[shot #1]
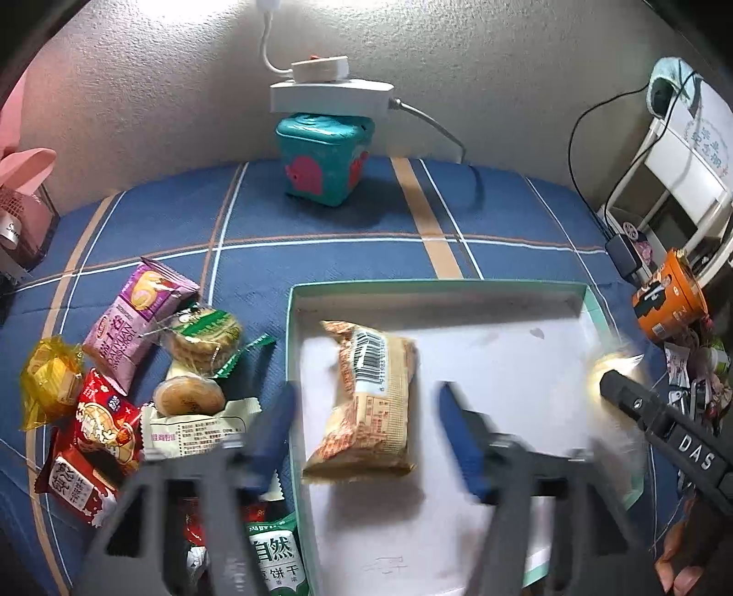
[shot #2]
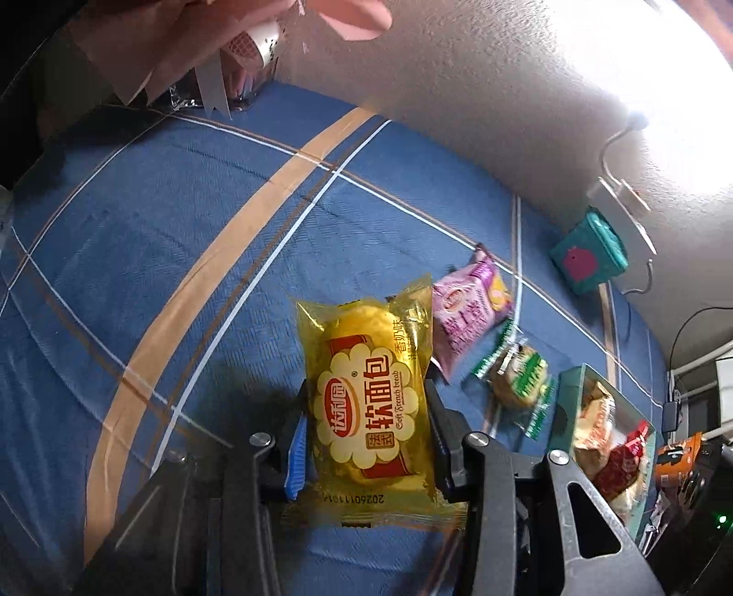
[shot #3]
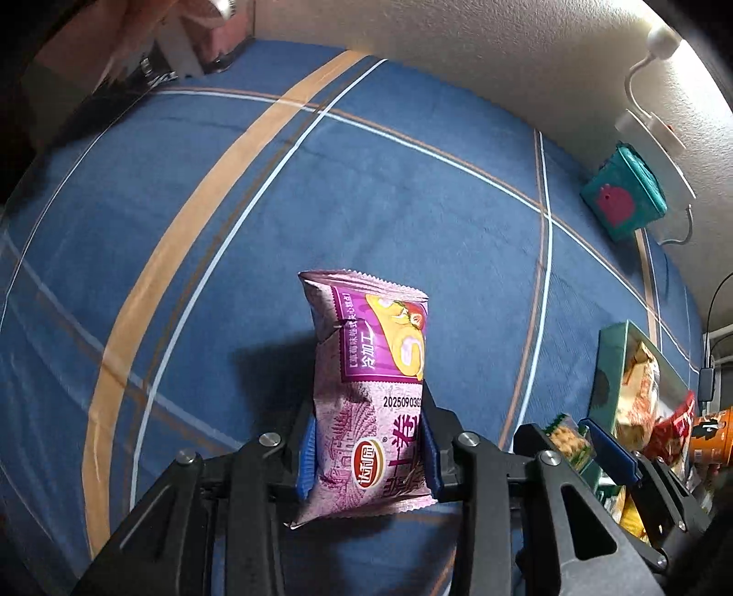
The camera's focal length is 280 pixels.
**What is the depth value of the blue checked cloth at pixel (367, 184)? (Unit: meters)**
about 0.166 m

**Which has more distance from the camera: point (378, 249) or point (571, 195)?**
point (571, 195)

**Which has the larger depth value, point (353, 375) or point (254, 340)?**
point (254, 340)

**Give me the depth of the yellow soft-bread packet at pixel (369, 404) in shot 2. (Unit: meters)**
about 0.087 m

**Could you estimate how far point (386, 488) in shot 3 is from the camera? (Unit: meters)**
about 0.082 m

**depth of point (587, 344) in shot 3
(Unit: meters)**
about 0.168 m

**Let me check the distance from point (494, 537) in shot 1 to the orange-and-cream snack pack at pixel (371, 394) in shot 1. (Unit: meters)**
about 0.100 m

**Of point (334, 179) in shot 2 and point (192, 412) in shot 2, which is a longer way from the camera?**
point (334, 179) in shot 2

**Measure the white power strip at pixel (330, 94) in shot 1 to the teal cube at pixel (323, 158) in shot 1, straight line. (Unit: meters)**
about 0.064 m

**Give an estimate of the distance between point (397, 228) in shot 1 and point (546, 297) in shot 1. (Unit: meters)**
about 0.164 m

